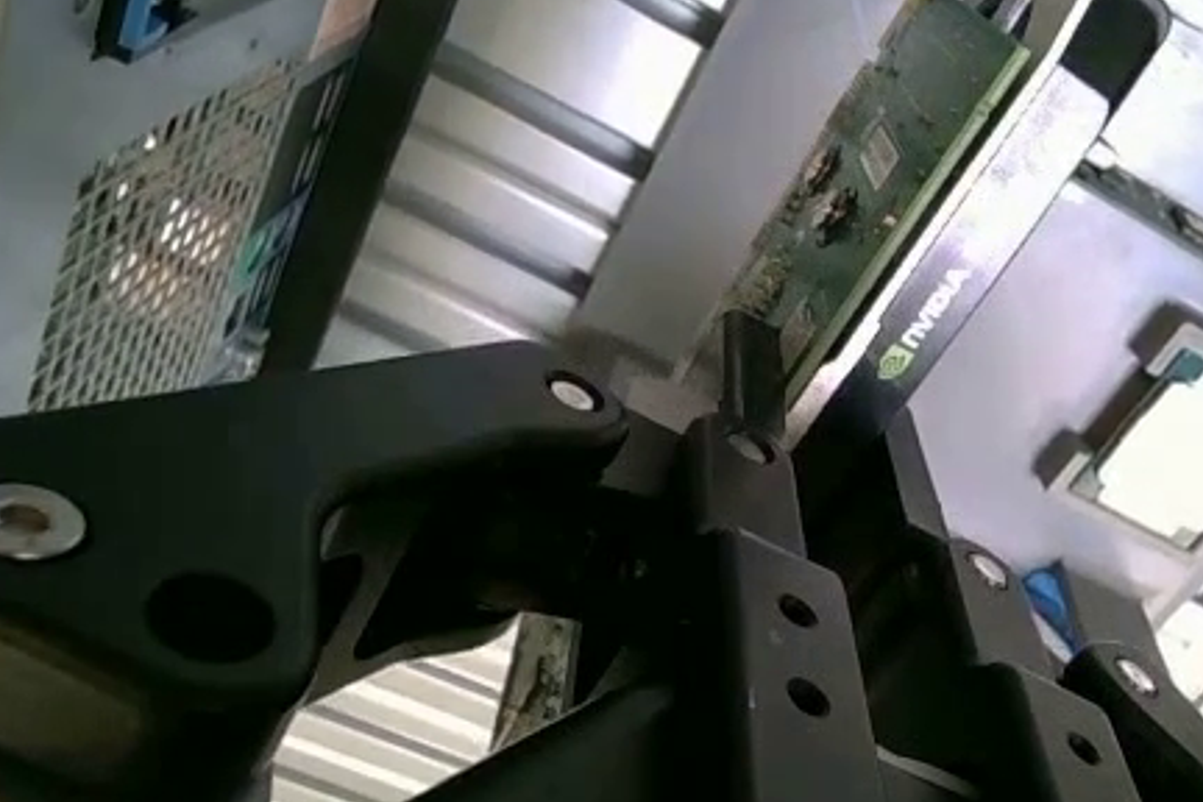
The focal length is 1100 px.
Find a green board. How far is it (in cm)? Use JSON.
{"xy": [909, 123], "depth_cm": 13.3}
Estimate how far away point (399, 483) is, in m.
0.087
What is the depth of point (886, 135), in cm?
13.7
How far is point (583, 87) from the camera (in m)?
0.283
